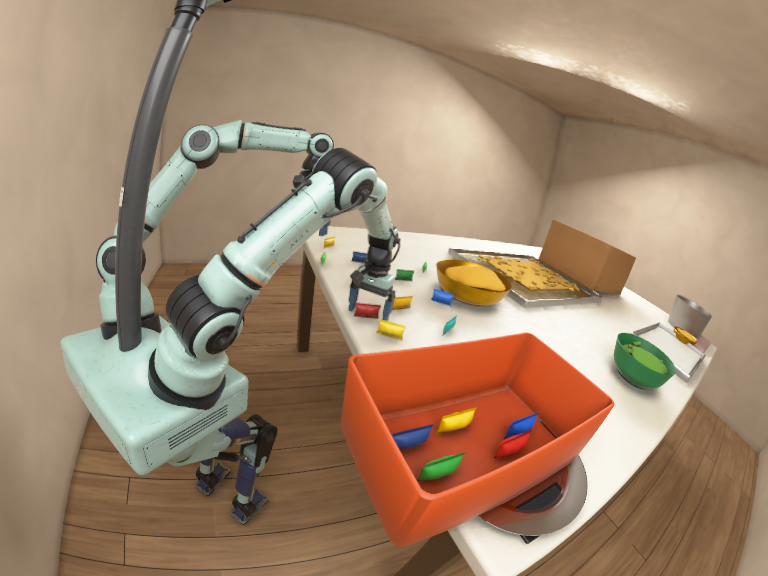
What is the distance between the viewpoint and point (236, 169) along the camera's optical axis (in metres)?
2.433

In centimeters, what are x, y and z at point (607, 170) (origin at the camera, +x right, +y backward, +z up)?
(271.2, -297.1, 142.6)

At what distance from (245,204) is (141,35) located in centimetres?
174.9

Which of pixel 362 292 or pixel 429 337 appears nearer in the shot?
pixel 429 337

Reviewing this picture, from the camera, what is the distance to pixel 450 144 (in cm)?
308.6

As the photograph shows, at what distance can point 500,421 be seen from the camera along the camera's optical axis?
22.08 inches

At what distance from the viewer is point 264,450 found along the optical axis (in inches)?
32.63

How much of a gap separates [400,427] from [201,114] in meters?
2.807

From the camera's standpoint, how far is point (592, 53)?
147.9cm

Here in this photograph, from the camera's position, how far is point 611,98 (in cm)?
211.1

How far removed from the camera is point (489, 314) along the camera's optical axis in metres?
1.068

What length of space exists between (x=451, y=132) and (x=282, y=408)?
3.017 metres

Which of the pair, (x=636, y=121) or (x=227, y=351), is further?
(x=636, y=121)

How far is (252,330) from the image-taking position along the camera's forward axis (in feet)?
6.362

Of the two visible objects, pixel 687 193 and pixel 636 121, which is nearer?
pixel 687 193

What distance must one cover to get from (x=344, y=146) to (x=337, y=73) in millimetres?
708

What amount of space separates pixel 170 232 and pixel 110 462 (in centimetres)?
218.5

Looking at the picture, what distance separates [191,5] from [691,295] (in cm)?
391.6

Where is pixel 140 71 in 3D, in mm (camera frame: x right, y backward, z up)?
(-1554, -1240, 1382)

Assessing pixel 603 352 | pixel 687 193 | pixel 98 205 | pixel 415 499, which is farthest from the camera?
pixel 687 193

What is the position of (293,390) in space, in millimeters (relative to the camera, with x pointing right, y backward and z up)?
(-475, -1549, -538)

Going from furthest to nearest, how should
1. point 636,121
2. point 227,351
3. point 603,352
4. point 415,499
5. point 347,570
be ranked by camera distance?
1. point 636,121
2. point 227,351
3. point 603,352
4. point 347,570
5. point 415,499

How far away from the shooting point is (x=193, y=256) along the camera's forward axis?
8.558ft
